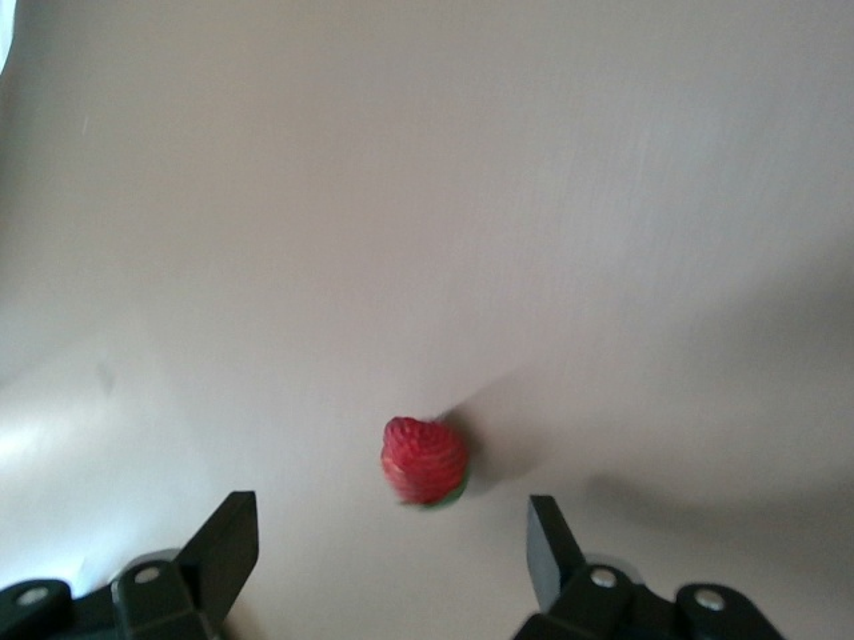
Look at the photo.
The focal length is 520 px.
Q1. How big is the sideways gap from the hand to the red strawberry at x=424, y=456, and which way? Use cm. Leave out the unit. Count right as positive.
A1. 0.9

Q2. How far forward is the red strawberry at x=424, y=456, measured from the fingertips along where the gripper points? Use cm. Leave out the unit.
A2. 2.6

